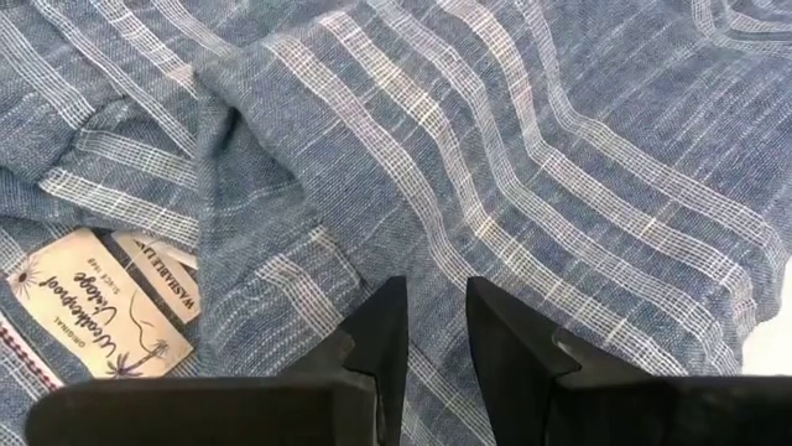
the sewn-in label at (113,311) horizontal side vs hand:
Left.
